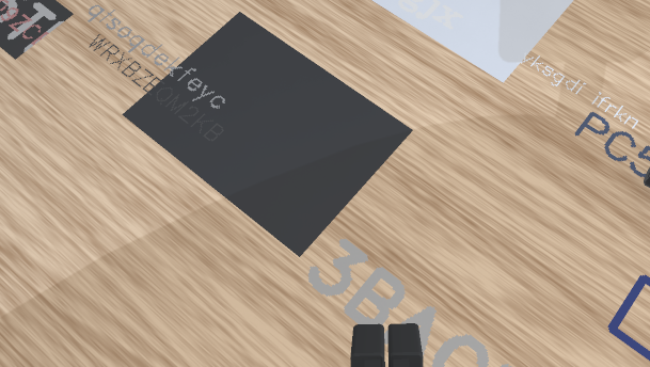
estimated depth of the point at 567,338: 10.7 inches
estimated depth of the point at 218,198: 12.2 inches
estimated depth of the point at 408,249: 11.6 inches
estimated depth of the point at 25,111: 13.3 inches
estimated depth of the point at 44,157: 12.9 inches
